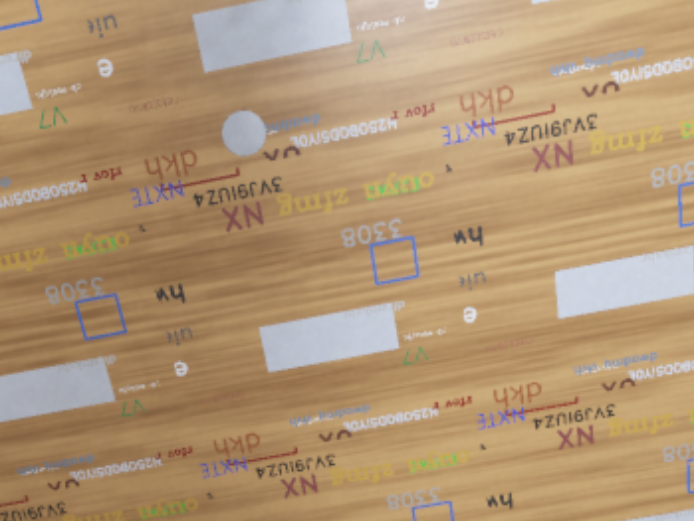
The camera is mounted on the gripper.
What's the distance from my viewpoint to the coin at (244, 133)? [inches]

approximately 15.4 inches

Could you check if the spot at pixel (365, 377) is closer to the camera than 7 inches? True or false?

false

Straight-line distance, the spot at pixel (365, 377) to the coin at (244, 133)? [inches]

approximately 6.4 inches

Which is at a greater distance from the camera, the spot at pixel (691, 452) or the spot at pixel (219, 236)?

the spot at pixel (691, 452)

